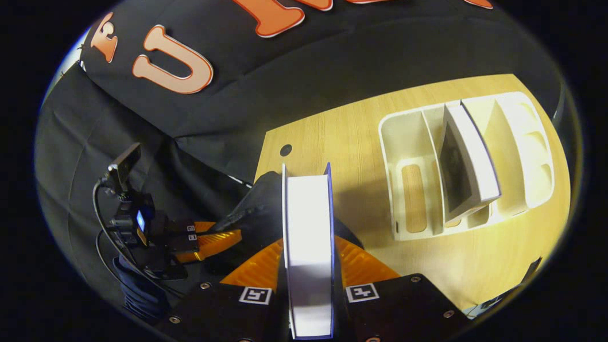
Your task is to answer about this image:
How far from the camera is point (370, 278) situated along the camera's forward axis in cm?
8.0

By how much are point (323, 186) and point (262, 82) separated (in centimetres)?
51.1

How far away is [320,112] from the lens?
0.67 metres

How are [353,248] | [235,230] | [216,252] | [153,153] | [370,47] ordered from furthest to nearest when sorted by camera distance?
1. [153,153]
2. [370,47]
3. [235,230]
4. [216,252]
5. [353,248]

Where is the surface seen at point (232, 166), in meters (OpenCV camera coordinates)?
(-0.428, -0.030, 1.057)

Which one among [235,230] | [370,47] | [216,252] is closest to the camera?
[216,252]

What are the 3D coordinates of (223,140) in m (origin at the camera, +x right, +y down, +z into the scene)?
(-0.422, -0.178, 0.889)

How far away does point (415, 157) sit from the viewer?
40.6cm

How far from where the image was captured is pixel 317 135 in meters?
0.64

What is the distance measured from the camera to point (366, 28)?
0.933ft

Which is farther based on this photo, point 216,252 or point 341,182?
point 341,182

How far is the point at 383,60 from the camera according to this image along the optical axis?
15.32 inches

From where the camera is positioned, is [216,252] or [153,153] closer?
[216,252]

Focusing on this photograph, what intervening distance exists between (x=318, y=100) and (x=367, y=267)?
0.61 meters

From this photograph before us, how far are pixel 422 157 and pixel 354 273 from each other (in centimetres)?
42.0

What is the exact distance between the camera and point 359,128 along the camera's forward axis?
0.55m

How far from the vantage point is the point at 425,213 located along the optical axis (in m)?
0.35

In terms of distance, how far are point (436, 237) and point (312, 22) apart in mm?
610

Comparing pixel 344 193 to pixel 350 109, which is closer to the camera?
pixel 344 193

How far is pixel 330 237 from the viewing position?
0.391 ft

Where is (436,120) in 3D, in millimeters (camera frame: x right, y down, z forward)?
(250, -105, 273)

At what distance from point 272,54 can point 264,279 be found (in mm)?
514

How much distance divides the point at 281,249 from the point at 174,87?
69.3 cm
